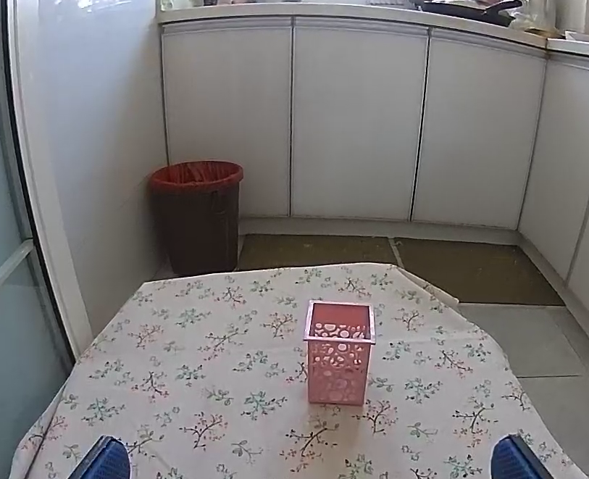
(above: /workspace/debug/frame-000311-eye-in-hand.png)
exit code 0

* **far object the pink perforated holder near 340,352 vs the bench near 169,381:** bench
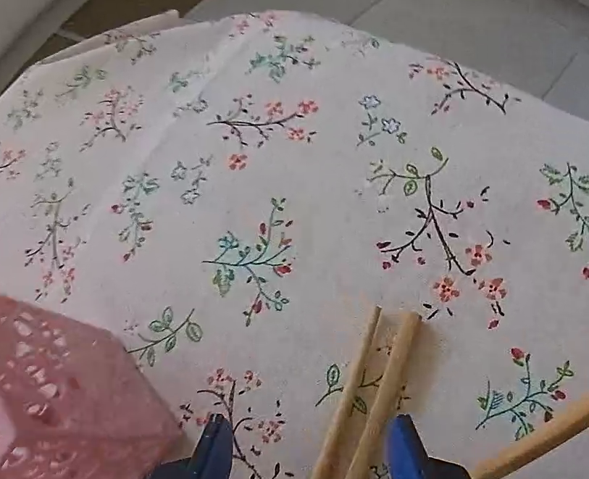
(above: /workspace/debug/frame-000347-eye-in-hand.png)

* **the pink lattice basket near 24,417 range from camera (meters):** 0.1
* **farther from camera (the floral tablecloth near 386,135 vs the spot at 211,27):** spot at 211,27
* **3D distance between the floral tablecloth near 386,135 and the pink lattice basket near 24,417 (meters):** 0.2
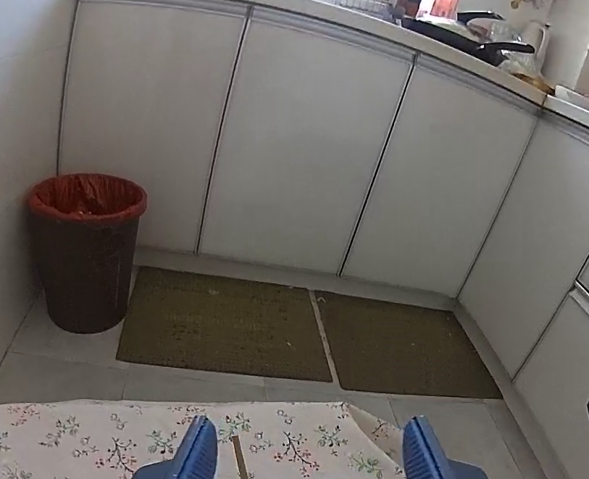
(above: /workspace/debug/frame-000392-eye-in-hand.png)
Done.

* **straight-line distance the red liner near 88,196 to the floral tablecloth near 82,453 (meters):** 0.7
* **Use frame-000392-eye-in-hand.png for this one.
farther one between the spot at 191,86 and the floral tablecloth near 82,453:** spot at 191,86
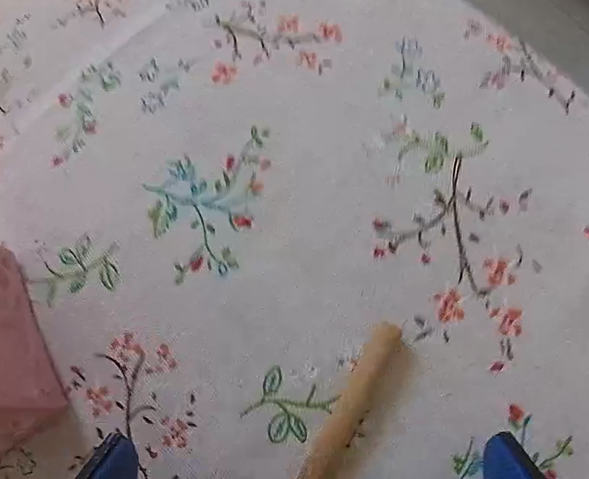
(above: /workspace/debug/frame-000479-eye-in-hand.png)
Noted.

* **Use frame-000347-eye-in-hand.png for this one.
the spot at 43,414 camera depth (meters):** 0.1
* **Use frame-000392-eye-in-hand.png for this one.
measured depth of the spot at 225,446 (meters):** 0.4
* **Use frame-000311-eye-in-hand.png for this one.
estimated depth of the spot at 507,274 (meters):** 1.3
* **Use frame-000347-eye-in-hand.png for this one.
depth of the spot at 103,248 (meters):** 0.2
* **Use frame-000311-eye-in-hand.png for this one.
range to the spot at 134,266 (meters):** 1.1
